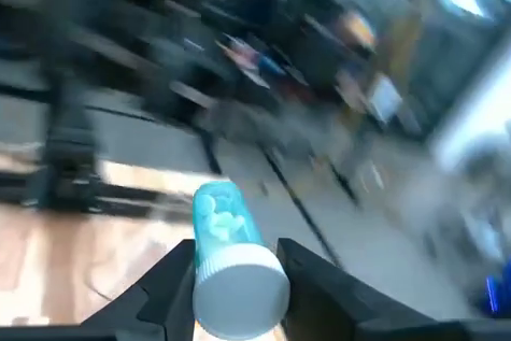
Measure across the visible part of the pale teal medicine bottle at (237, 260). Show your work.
True size: about 2.2 cm
Edge pixels: (195, 260), (278, 260)
Apparent size = 278 - 195 = 83 px
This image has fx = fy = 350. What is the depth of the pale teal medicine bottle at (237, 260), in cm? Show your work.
Depth = focal length * true size / apparent size = 350 * 2.2 / 83 = 9.3 cm
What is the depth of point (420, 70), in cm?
289.5
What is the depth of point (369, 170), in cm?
385.0
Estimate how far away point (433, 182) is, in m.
4.136
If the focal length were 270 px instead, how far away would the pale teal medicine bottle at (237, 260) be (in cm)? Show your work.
Depth = focal length * true size / apparent size = 270 * 2.2 / 83 = 7.2 cm
